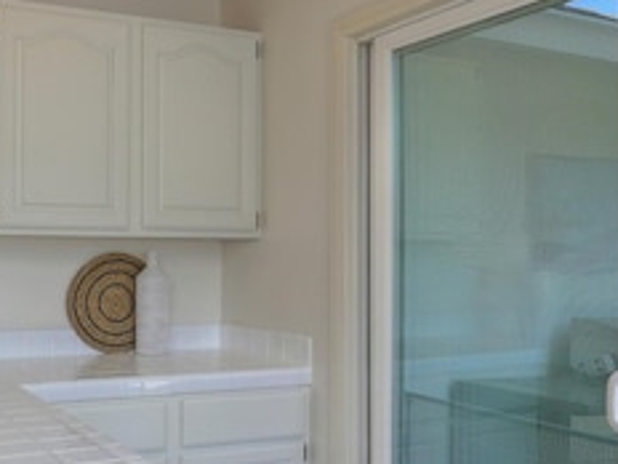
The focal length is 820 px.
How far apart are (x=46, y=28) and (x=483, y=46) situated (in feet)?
4.42

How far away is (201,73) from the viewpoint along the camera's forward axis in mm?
2944

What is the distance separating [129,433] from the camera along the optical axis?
242 cm

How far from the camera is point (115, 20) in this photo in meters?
2.77

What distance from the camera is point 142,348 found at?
298 cm

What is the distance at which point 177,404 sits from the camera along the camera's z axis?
8.27 feet

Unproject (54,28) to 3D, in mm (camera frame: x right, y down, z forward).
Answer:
(-845, -673, 2644)

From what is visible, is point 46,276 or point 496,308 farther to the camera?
point 46,276

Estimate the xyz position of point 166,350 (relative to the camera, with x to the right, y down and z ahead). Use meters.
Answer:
(-0.55, 0.45, 3.05)

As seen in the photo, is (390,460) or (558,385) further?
(390,460)

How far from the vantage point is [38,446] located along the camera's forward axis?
148 centimetres

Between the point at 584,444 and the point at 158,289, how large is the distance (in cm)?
156

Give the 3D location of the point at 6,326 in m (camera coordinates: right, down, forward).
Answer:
(-1.10, 0.35, 2.83)

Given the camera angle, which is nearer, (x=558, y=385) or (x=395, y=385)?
(x=558, y=385)

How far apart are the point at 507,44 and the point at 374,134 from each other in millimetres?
506

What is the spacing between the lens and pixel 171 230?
113 inches

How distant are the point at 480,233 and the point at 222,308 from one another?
1290mm

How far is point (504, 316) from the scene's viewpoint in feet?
7.41

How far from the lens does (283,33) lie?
2999 mm

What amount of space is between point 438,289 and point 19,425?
128 cm

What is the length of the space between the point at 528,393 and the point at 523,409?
0.05 metres
